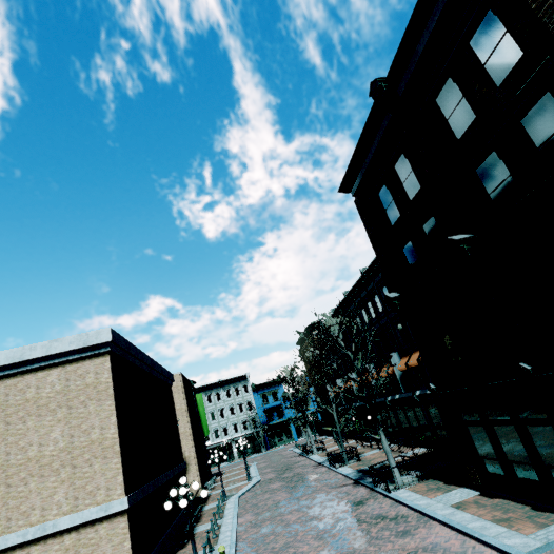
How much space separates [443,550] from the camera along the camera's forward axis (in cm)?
925

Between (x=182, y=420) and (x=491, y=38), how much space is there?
35.2 m

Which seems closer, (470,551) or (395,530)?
(470,551)

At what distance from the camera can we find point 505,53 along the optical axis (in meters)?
9.04

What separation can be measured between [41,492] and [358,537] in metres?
12.1

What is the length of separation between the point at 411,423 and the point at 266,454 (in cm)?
3233

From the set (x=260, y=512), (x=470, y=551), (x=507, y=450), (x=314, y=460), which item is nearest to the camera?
(x=470, y=551)

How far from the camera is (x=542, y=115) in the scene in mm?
8326

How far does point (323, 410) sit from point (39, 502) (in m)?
19.4

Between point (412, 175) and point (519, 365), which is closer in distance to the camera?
point (519, 365)

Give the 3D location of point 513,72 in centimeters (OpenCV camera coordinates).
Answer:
(601, -514, 877)

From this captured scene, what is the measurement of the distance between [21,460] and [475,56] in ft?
68.3

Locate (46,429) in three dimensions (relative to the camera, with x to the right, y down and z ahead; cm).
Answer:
(-930, 623, 1349)

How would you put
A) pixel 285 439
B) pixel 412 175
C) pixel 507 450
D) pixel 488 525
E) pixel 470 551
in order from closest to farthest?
1. pixel 470 551
2. pixel 488 525
3. pixel 507 450
4. pixel 412 175
5. pixel 285 439

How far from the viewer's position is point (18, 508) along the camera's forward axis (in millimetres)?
12305

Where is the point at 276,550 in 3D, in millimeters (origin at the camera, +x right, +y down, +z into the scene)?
(2, 11073, 12868)

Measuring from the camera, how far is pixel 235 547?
14.2 metres

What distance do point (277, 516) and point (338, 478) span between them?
19.7 ft

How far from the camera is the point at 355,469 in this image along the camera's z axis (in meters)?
22.4

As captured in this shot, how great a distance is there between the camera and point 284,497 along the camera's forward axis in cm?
2085

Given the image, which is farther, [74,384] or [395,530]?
[74,384]

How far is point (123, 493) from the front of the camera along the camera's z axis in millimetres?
12770

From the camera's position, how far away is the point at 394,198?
14712 millimetres
